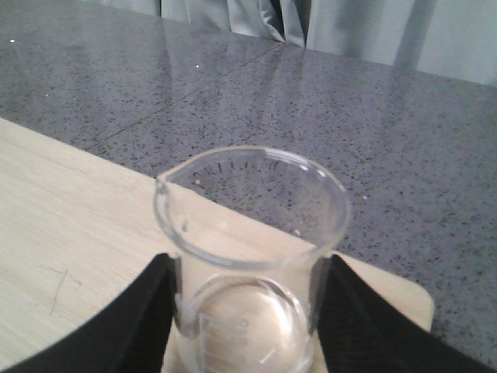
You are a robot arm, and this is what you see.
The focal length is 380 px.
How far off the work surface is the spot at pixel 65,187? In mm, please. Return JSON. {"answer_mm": 19}
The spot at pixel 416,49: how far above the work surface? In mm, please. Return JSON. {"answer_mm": 16}
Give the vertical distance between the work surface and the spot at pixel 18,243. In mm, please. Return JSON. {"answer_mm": 18}
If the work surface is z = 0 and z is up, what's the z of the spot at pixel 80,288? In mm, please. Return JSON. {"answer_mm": 18}
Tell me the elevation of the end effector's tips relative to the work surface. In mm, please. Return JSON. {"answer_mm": 45}
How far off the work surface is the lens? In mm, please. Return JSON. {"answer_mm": 139}
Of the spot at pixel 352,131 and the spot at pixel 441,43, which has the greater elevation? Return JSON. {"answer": "spot at pixel 441,43"}
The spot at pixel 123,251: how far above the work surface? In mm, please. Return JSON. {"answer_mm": 19}
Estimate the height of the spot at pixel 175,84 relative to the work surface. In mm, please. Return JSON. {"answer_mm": 0}
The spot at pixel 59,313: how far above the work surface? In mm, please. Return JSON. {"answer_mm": 18}
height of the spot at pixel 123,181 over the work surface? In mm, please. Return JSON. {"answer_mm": 20}
